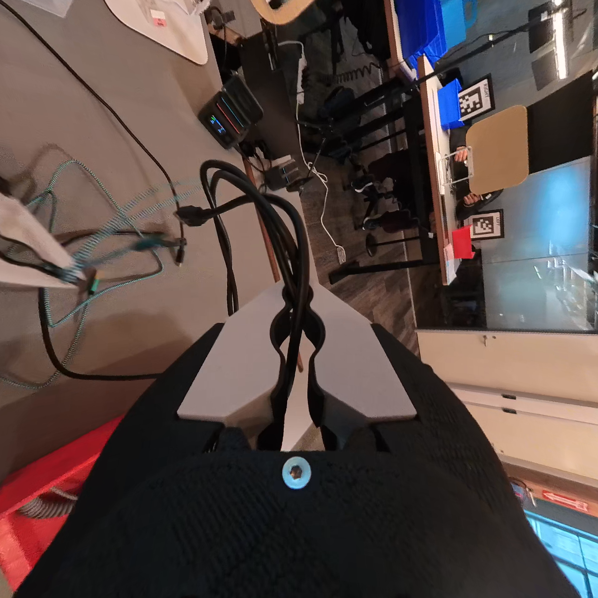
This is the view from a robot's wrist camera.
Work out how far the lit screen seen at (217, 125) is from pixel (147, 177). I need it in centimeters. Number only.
17.1

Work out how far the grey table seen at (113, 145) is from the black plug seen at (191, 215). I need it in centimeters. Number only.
30.3

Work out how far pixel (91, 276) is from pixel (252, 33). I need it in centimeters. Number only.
65.4

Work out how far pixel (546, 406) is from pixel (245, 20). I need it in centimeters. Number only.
481.7

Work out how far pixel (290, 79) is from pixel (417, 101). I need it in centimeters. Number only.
93.4

